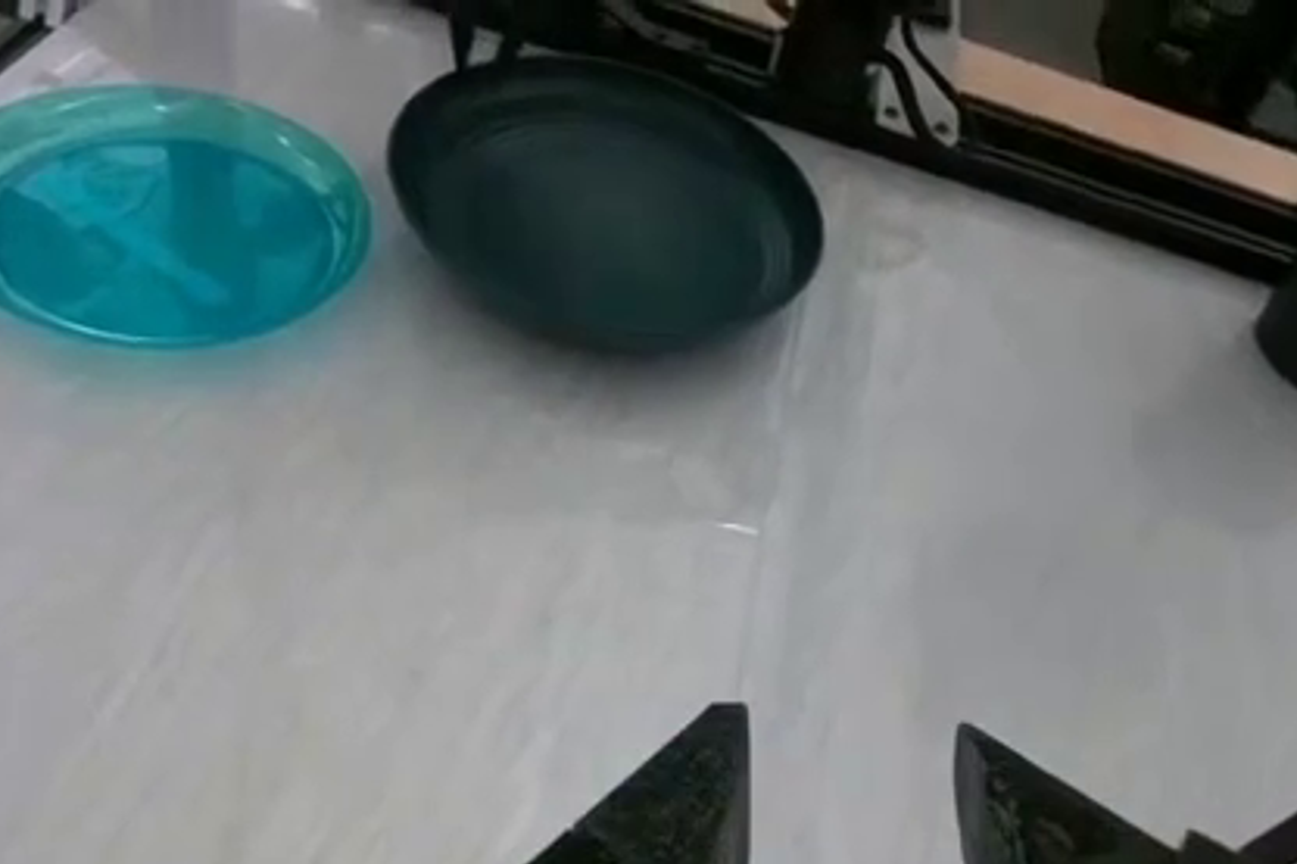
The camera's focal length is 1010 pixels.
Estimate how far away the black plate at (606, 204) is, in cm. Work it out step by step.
True span: about 19.4 cm
Edge pixels: (392, 142), (813, 268)
Apparent span = sqrt((813 - 392)^2 + (268 - 142)^2) = 439 px
Depth = focal length * true span / apparent span = 1010 * 19.4 / 439 = 44.6 cm
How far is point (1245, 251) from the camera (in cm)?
60.2
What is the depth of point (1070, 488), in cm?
46.5
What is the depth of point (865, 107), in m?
0.572
